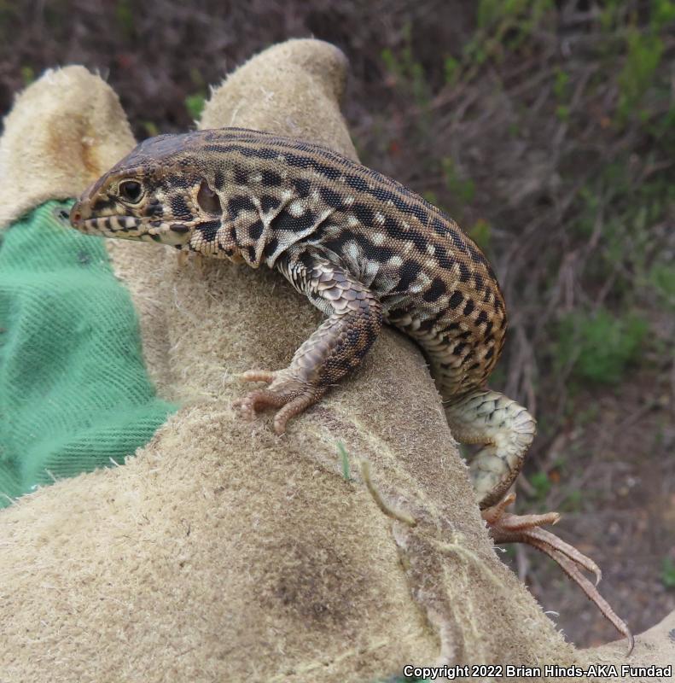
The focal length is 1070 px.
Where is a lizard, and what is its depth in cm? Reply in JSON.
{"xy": [347, 282], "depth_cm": 17.8}
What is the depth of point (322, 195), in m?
0.181
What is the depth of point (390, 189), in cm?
18.4
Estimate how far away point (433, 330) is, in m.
0.192
